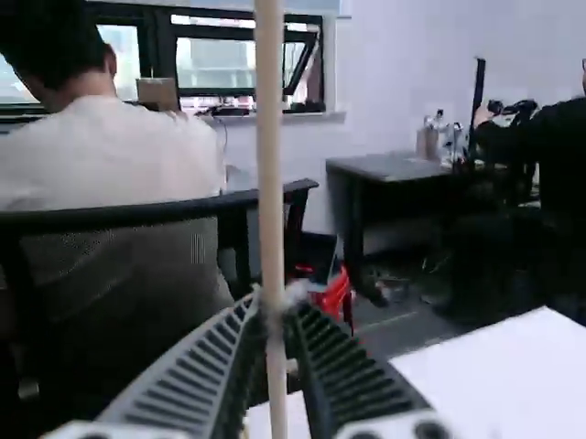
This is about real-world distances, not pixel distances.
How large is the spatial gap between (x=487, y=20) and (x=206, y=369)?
2.809 m

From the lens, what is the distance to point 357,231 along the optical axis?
2334 millimetres

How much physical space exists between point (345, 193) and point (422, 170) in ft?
1.649

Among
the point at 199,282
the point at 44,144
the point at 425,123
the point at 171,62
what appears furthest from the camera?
the point at 425,123

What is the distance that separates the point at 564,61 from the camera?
2560 mm

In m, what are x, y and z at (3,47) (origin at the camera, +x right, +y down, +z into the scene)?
(-0.450, -0.268, 0.640)

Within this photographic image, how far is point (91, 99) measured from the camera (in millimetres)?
666

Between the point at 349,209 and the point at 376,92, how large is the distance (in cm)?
67.6

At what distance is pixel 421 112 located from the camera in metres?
2.427

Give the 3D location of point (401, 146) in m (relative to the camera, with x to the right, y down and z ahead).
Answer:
(0.645, -0.427, 2.450)

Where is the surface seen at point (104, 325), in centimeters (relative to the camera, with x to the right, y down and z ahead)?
(-31.6, 17.9, 69.9)

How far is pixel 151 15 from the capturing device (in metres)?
1.799

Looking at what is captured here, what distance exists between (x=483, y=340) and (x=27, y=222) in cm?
64.1

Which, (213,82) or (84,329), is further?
(213,82)

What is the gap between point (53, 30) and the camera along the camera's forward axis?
0.641 metres

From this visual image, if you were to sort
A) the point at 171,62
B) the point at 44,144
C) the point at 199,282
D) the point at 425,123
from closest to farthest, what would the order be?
the point at 44,144 < the point at 199,282 < the point at 171,62 < the point at 425,123

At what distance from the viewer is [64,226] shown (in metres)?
0.582

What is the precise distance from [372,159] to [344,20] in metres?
0.730

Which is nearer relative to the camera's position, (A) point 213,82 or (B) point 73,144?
(B) point 73,144

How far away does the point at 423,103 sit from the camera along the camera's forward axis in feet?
7.920

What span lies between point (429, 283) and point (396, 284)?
18.0 cm

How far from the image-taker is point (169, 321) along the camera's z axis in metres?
0.744

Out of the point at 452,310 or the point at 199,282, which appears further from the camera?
the point at 452,310
